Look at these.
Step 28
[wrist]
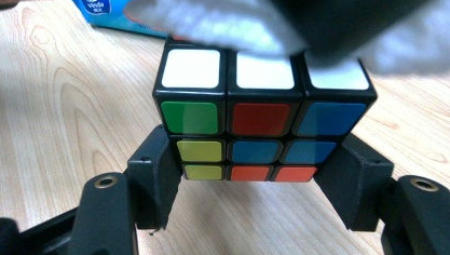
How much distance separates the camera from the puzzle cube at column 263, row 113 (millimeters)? 61
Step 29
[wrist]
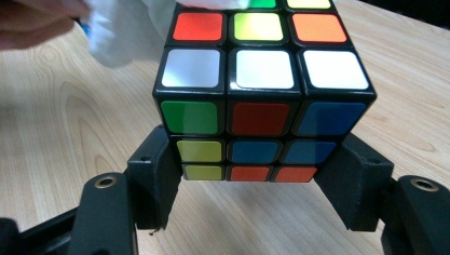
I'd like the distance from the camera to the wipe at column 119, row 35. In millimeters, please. 101
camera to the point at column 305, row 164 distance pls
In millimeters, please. 83
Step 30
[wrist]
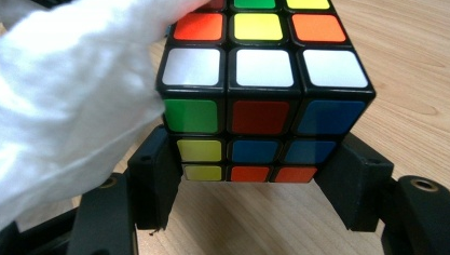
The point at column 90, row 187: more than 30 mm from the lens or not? yes
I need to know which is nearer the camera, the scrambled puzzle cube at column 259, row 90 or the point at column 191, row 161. scrambled puzzle cube at column 259, row 90
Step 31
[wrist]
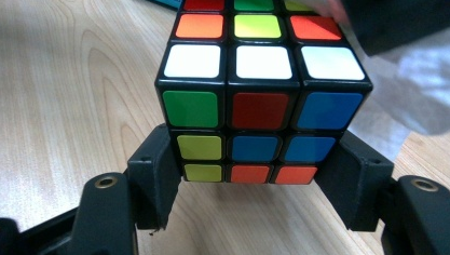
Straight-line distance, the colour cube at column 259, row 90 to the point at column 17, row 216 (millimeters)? 139
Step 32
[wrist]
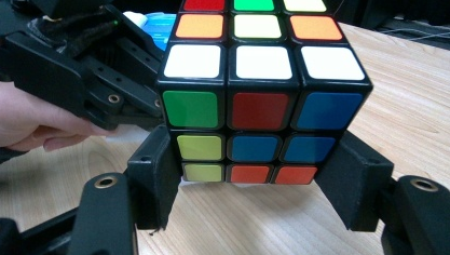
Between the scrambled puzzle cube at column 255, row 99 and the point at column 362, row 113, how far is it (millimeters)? 253
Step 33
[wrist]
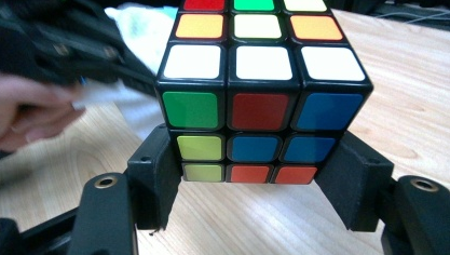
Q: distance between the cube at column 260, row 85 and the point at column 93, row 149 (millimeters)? 254
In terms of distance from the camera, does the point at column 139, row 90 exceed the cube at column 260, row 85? yes
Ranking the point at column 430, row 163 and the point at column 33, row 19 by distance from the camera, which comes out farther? point at column 430, row 163
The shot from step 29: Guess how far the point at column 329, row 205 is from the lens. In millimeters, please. 158
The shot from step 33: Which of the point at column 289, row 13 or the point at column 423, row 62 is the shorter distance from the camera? point at column 289, row 13
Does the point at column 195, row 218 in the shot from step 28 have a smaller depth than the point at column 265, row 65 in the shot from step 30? no
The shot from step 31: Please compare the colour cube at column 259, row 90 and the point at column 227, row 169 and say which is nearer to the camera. colour cube at column 259, row 90
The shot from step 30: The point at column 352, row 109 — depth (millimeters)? 60
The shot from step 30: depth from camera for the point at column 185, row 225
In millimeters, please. 141
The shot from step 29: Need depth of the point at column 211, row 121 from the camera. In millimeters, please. 64
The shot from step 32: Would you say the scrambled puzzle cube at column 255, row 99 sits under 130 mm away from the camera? yes
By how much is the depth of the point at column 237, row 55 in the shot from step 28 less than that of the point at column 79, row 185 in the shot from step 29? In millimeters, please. 102
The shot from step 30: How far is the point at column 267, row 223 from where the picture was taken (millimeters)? 139
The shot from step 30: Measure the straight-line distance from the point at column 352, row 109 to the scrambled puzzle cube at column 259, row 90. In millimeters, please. 25
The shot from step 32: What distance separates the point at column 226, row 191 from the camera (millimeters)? 209
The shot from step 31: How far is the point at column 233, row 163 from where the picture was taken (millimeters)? 83
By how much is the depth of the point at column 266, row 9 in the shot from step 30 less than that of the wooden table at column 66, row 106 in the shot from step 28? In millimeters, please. 119
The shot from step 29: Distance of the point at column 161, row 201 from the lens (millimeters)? 70
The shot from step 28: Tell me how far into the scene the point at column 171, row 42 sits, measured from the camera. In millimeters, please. 66
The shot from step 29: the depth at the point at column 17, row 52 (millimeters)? 285
